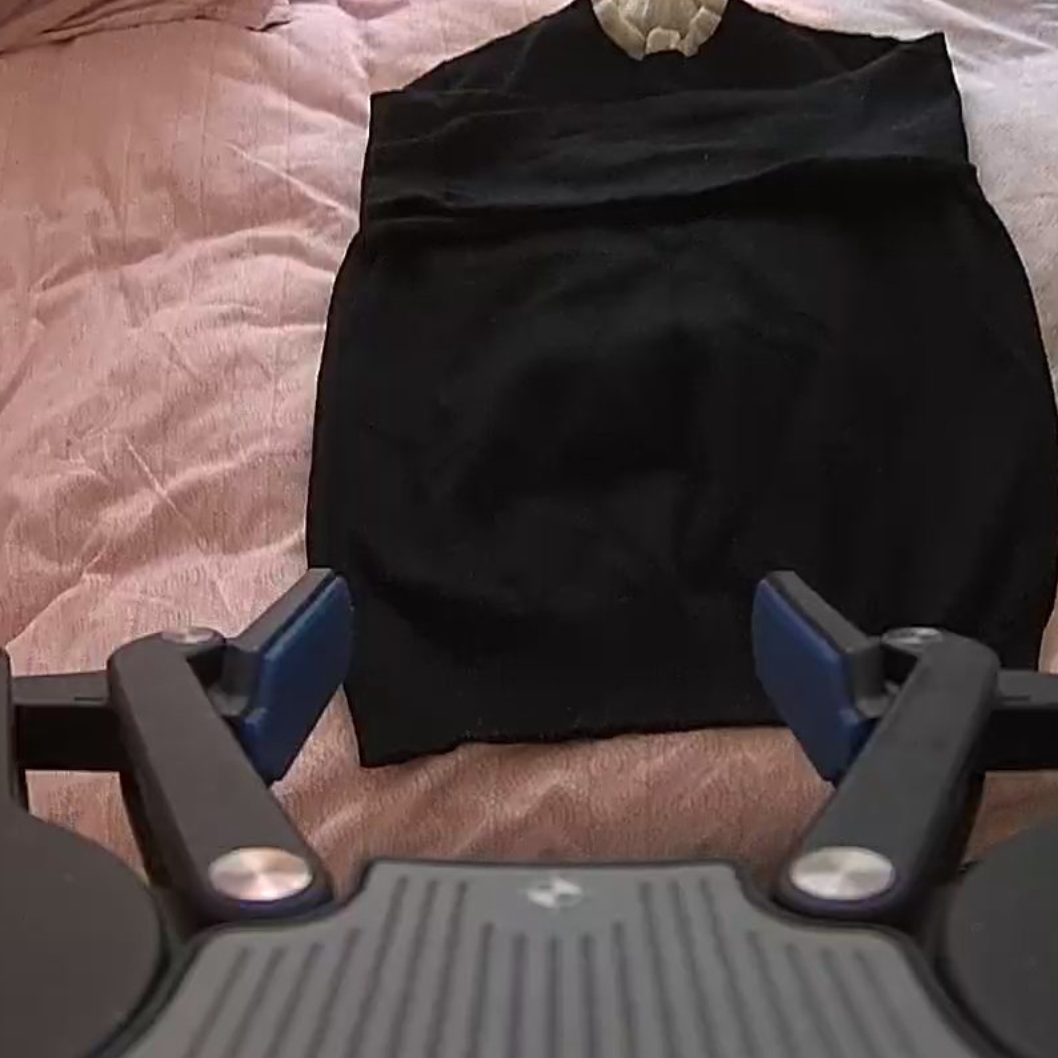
(1) Which do you think is wider in real life, the white ruffled collar or the black sweater at (674, 383)?
Solution: black sweater
(2) Judging by the image, which way, down or up, should the black sweater at (674, 383) go to reach the white ruffled collar?
Solution: up
